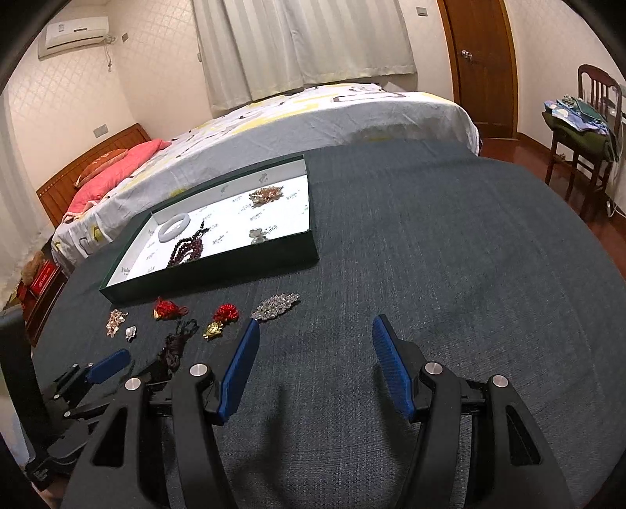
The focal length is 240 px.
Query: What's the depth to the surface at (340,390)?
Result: around 0.139 m
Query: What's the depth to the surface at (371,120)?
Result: around 0.484 m
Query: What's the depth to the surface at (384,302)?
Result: around 0.178 m
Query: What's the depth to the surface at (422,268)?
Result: around 0.192 m
